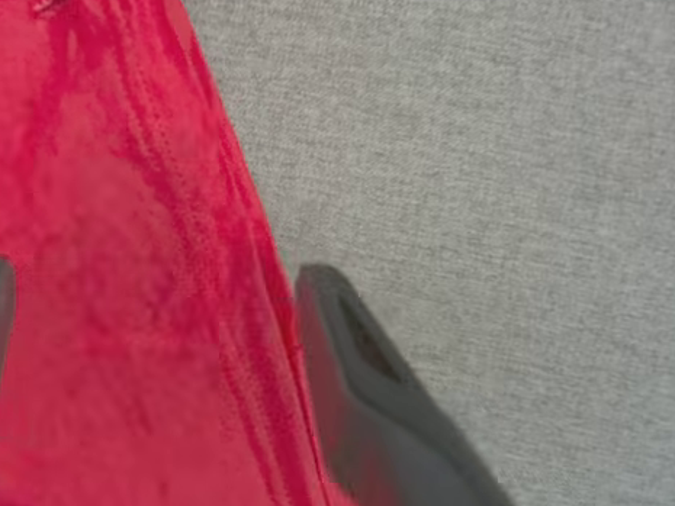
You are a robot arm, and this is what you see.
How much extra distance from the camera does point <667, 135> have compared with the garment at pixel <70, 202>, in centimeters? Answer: ~3.8 centimeters
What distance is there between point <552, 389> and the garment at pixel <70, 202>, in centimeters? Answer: ~13.3 centimeters
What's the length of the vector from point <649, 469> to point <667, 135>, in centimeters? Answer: ~8.7 centimeters
